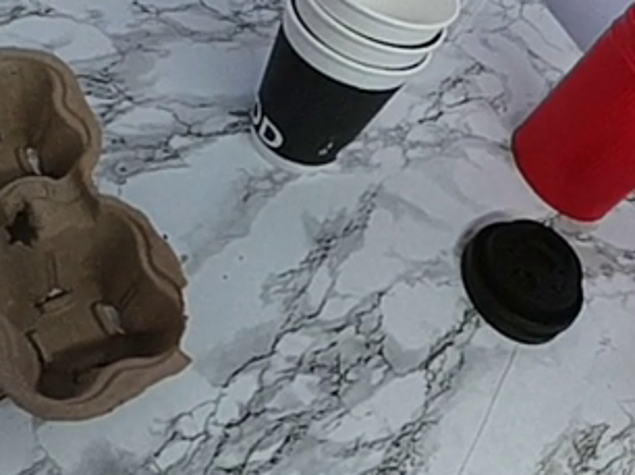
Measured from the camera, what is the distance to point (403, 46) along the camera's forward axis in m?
0.358

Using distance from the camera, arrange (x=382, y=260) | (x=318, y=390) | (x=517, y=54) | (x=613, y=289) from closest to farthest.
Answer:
(x=318, y=390), (x=382, y=260), (x=613, y=289), (x=517, y=54)

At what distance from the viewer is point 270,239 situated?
41.8 cm

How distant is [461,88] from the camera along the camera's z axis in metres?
0.575

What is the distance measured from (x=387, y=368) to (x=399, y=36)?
186 mm

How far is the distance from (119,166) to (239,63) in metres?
0.133

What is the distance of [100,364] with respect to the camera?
33.4cm

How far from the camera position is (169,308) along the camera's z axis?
0.328 meters

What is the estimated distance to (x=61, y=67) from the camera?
0.375 meters

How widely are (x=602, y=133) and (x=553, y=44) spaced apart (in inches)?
9.74

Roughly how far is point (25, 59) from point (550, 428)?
1.276 ft

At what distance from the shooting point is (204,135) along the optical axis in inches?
17.46

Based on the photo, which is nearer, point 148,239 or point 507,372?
point 148,239

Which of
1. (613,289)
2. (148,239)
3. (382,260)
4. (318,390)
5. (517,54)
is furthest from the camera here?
(517,54)

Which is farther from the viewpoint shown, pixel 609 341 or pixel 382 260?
pixel 609 341

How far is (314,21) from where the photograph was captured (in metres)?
0.359

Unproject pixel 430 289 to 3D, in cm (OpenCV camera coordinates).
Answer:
(7.2, 3.3, 44.2)

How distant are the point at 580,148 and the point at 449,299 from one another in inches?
6.43

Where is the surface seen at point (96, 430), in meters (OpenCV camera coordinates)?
(-0.109, 0.091, 0.320)

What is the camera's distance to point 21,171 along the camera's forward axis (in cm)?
37.6

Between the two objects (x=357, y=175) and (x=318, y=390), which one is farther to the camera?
(x=357, y=175)

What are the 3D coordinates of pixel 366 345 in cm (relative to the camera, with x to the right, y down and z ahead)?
(2.8, 6.3, 40.3)

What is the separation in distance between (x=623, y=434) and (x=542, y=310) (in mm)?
110
